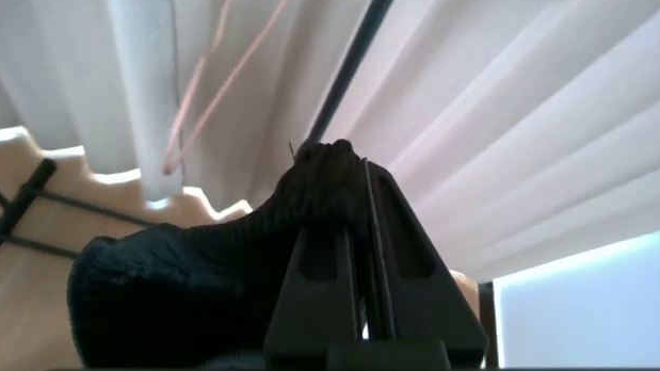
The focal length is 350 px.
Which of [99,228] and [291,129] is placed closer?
[291,129]

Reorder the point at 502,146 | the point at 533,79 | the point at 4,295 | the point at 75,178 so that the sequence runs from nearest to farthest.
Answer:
1. the point at 533,79
2. the point at 502,146
3. the point at 4,295
4. the point at 75,178

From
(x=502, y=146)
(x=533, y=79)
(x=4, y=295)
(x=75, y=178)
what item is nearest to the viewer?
(x=533, y=79)

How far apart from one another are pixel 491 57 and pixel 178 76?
2.214 feet

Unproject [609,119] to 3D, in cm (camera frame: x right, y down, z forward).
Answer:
(55.1, -12.9, 67.6)

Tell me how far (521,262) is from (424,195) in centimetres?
60.4

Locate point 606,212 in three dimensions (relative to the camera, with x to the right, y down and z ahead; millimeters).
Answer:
(763, 75, 947)

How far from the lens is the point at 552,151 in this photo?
0.781 m

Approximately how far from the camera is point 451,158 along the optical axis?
0.870 metres

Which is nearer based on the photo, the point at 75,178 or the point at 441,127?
the point at 441,127

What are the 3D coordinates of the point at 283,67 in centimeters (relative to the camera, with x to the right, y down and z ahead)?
(-10.4, -26.2, 76.9)

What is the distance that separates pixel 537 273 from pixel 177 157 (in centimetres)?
133.3

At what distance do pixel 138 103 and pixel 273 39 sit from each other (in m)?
0.359

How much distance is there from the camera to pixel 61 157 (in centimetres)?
120.3

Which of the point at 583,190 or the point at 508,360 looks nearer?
the point at 583,190

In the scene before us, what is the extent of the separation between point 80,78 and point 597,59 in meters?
1.100

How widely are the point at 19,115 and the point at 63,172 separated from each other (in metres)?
0.225

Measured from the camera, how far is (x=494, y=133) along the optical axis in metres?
0.767

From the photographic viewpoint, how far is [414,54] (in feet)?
2.207

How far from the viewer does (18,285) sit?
100.0 centimetres

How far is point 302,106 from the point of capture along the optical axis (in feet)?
2.654

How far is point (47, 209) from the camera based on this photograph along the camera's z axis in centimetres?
111.8

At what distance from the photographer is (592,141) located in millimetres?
731
